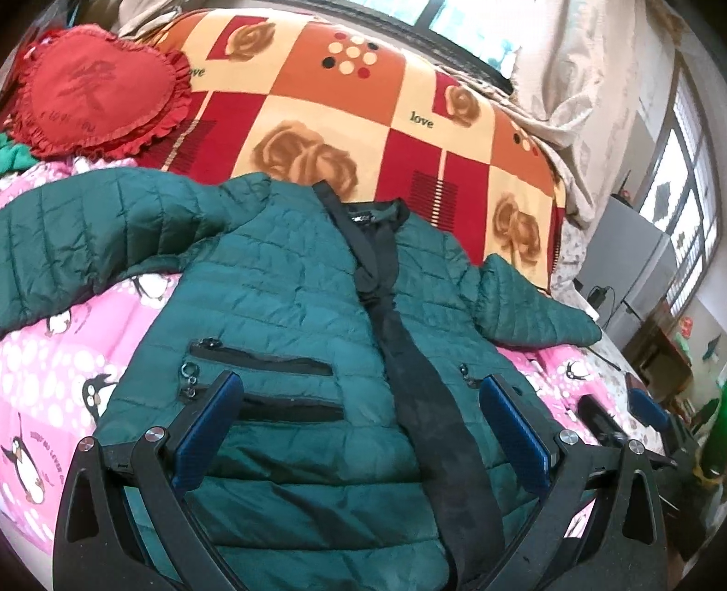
Locate a black strip with one point. (x=411, y=394)
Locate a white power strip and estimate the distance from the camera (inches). not visible
checking depth order, the spot at (x=450, y=278) or the spot at (x=173, y=317) nearer the camera? spot at (x=173, y=317)
What's the range from the camera to the dark green quilted jacket @ (x=282, y=292)? [inches] Round it. 11
